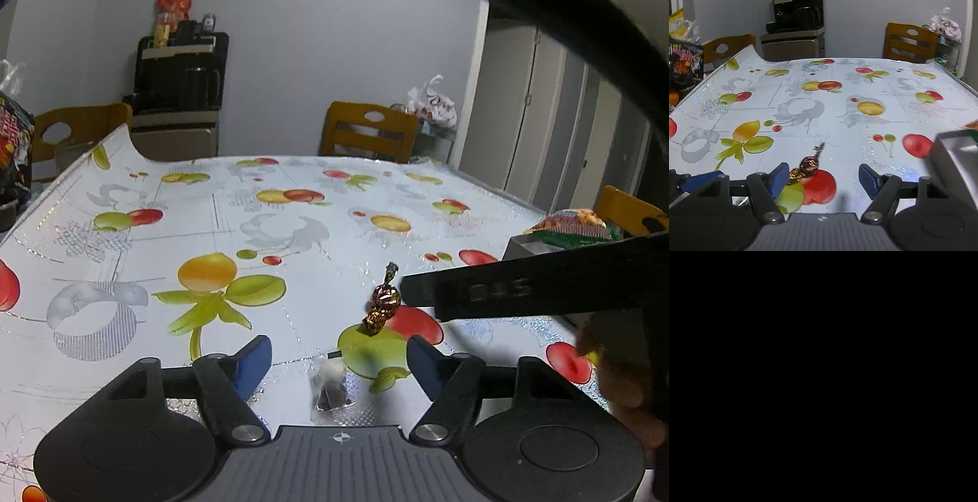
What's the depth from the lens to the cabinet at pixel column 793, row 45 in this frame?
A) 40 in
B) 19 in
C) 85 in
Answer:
A) 40 in
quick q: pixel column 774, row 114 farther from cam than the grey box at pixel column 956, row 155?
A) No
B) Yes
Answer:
B) Yes
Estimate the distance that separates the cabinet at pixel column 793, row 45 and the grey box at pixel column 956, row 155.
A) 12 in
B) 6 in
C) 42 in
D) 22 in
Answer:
C) 42 in
